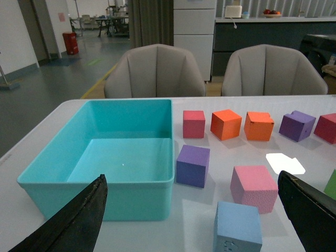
In the plane perpendicular to the gripper's axis, the tool must move to align with the lighter blue block at <236, 227> by 85 mm to the right and 189 mm down.
Ignoring sideways offset, the lighter blue block at <236, 227> is ahead of the fingertips along the gripper's pointing direction by 102 mm.
